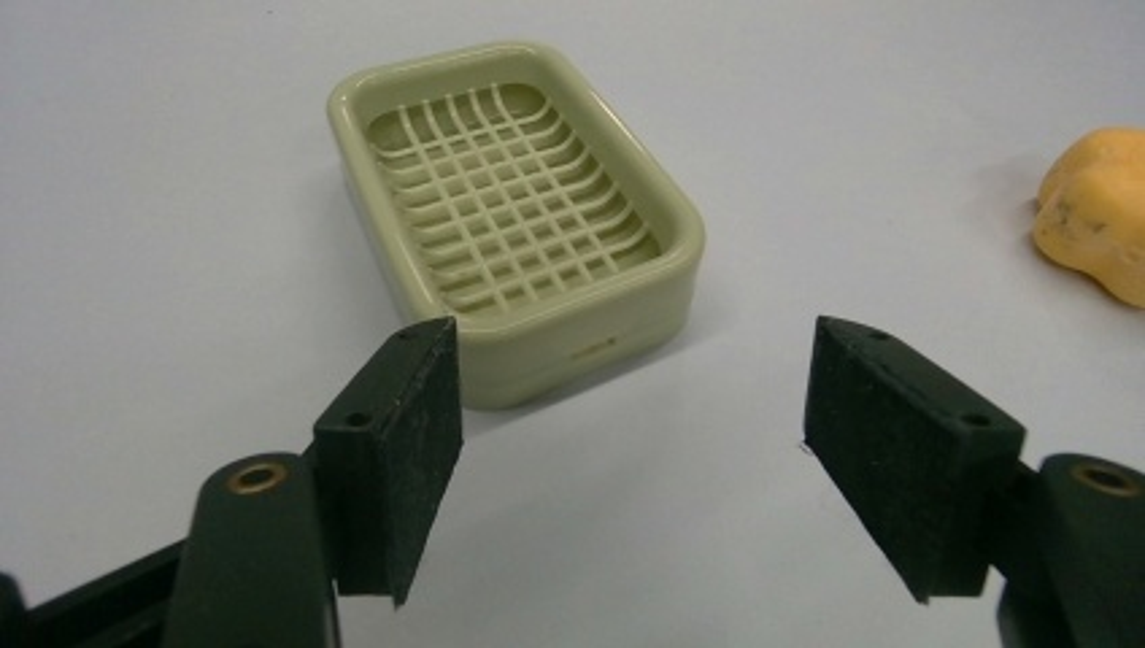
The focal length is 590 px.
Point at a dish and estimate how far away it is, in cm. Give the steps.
Position in the image: (522, 214)
Edges: (385, 262), (646, 151)
Size in the image = sqrt((646 - 385)**2 + (262 - 151)**2) = 284 px
True size ~ 8.5 cm
Distance from the camera = focal length * true size / size in the image = 590 * 8.5 / 284 = 17.7 cm
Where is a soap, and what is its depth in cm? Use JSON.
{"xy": [1097, 214], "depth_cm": 18.4}
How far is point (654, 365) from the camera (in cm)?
17.3
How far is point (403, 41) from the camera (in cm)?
26.6
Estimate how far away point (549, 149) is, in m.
0.209
